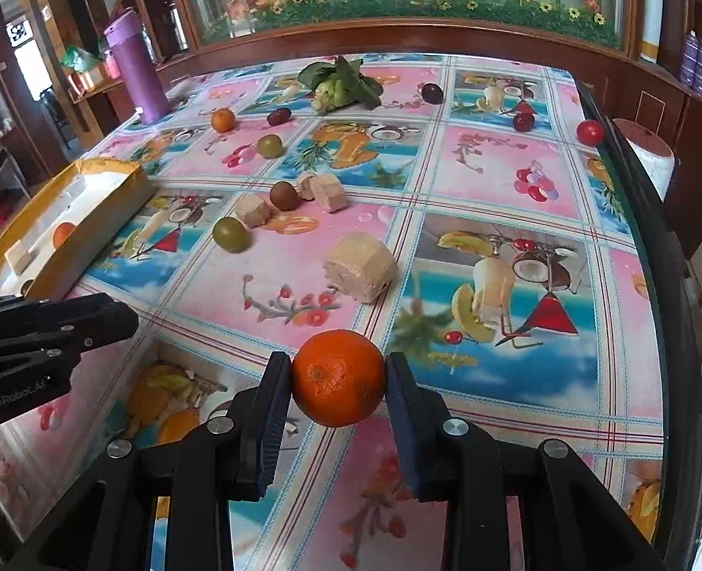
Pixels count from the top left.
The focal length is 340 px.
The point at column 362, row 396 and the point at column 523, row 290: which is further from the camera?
The point at column 523, row 290 is further.

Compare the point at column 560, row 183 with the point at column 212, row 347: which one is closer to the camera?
The point at column 212, row 347, it seems.

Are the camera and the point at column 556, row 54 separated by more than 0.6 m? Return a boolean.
True

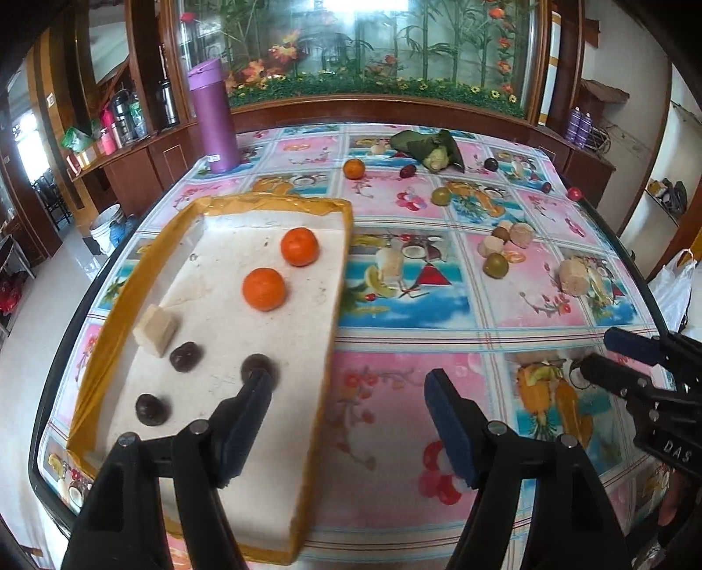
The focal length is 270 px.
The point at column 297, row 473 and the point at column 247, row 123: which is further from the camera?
The point at column 247, row 123 is further.

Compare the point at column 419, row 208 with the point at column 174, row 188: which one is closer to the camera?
The point at column 419, row 208, it seems.

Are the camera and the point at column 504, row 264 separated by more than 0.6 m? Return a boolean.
False

